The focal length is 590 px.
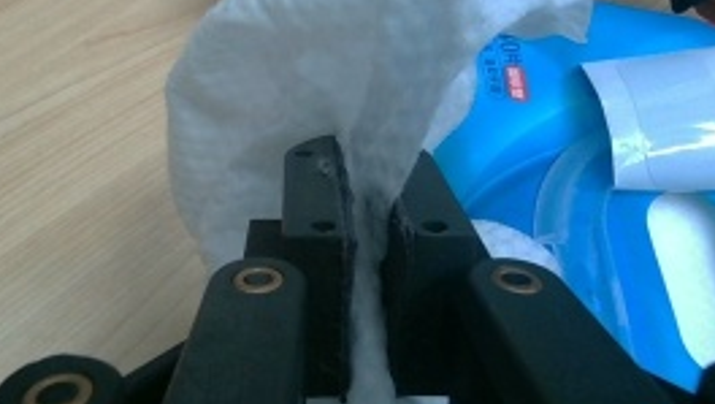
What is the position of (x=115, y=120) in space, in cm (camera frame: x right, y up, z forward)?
(-9.0, 3.0, 20.9)

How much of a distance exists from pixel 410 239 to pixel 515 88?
0.314 feet

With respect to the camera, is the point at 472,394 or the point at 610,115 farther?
the point at 610,115

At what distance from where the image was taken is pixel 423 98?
86 mm

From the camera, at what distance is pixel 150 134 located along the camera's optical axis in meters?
0.209

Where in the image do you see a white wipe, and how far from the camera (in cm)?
[361, 20], 9.0 cm

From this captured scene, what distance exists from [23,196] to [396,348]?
15.9 cm

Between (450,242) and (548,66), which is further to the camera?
(548,66)

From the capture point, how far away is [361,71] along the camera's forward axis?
93 millimetres

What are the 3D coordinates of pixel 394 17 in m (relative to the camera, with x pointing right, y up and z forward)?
(0.005, 0.027, 0.087)

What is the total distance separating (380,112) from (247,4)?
2.8 centimetres

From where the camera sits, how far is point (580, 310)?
0.069 meters

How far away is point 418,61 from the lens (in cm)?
8.6

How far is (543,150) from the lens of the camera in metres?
0.153

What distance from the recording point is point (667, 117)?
156mm

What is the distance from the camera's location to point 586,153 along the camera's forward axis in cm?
15.5

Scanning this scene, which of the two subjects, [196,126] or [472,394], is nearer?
[472,394]
